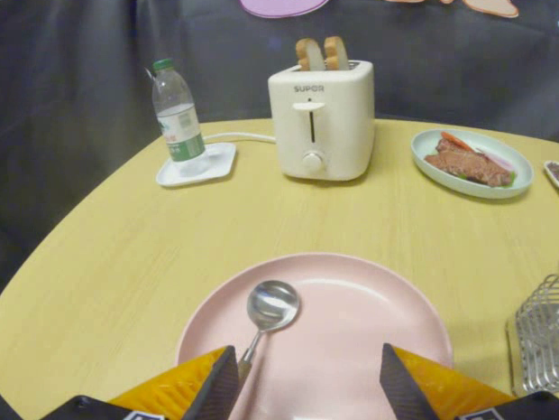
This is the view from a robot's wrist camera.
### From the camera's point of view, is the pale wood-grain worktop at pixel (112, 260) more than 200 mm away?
Yes

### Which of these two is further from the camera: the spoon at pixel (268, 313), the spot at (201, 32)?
spot at (201, 32)

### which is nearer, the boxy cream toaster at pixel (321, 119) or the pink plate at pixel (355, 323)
pink plate

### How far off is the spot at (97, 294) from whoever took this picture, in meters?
0.298

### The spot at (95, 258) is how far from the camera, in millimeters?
353

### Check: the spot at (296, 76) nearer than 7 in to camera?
No

